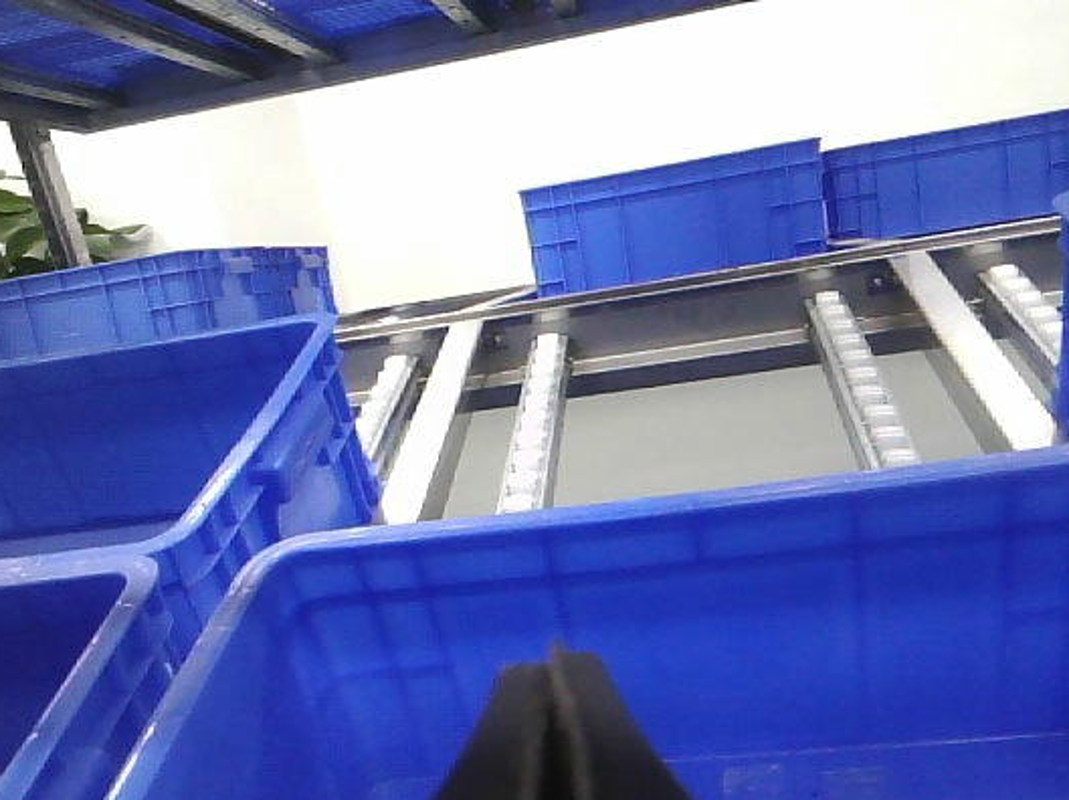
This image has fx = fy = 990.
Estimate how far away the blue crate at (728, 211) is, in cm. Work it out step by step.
Physical size ≈ 38.7 cm
Opposite edges: (532, 246), (820, 195)
Apparent size = √((820 - 532)² + (246 - 195)²) = 292 px
Distance = focal length · physical size / apparent size = 990 · 38.7 / 292 = 131.2 cm
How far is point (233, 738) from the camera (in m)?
0.413
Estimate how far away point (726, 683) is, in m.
0.483
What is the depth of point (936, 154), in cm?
152.9
